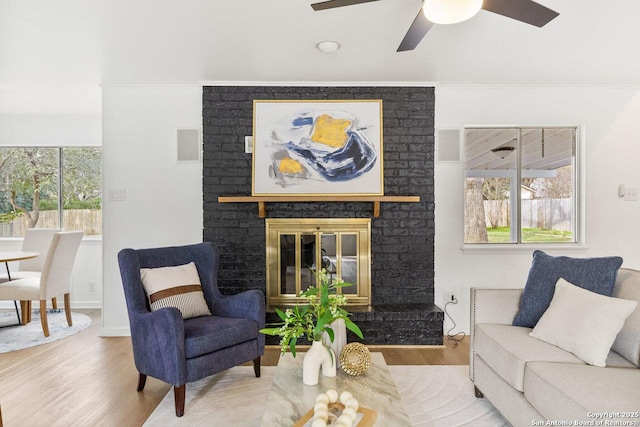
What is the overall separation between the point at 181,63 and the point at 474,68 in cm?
243

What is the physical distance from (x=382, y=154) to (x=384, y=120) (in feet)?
1.07

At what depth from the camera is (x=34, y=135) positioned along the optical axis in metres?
4.78

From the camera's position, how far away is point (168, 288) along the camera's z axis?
8.53ft

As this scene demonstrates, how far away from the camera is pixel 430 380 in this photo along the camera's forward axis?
268cm

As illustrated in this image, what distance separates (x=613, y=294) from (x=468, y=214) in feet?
6.02

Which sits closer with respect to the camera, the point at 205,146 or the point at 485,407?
the point at 485,407

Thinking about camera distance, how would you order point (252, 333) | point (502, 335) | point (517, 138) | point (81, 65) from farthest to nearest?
1. point (517, 138)
2. point (81, 65)
3. point (252, 333)
4. point (502, 335)

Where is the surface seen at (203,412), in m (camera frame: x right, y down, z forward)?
(-0.67, 1.15, 2.24)

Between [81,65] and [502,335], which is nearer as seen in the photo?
[502,335]

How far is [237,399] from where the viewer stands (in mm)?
2389

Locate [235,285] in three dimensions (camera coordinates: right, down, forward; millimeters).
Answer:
(-782, 666, 3586)

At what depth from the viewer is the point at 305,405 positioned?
5.32 feet

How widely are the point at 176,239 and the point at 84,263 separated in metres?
1.82

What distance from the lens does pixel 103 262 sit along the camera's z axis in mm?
3635

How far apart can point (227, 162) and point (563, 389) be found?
9.82 ft

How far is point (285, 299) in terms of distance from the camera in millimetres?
3578

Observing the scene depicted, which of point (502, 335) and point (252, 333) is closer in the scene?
point (502, 335)

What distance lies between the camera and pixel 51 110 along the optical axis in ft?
15.3

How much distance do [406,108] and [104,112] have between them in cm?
283

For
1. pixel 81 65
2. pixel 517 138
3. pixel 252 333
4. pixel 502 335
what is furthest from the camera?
pixel 517 138

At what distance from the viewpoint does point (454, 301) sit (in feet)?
12.1

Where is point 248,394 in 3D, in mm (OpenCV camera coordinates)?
(-453, 1147, 2455)
